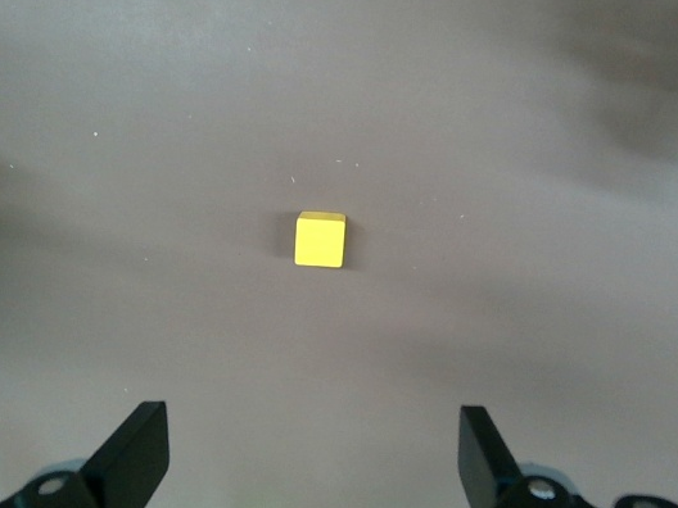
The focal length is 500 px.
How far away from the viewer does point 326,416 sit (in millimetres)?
625

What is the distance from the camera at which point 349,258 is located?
572 mm

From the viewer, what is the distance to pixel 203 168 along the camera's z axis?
1.803 feet

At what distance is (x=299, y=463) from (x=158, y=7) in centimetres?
55.9

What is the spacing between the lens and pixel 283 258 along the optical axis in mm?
574

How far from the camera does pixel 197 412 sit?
2.057 feet

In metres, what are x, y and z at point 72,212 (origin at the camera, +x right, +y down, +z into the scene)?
(-0.301, -0.047, 0.565)

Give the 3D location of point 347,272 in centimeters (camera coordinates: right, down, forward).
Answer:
(1.0, 2.1, 57.7)

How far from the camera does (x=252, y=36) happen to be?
51.3 cm

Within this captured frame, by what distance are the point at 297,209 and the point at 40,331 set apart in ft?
1.131

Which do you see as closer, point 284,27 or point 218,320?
point 284,27

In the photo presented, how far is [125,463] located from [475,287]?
501 millimetres

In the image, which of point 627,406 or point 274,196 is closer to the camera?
point 274,196

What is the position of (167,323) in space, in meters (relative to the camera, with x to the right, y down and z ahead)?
(-0.203, 0.083, 0.597)

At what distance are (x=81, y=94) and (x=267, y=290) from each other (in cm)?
29.4

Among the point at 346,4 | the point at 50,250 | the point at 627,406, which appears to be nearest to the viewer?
the point at 346,4

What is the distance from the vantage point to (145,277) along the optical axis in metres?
0.583

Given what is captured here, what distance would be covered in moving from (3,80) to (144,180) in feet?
0.585

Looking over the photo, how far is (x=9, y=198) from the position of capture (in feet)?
1.842

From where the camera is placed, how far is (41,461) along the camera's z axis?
0.649m

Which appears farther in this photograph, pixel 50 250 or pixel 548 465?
pixel 548 465

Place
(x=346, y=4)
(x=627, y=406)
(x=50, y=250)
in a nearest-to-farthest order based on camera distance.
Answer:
1. (x=346, y=4)
2. (x=50, y=250)
3. (x=627, y=406)

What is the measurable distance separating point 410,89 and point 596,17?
0.207 meters
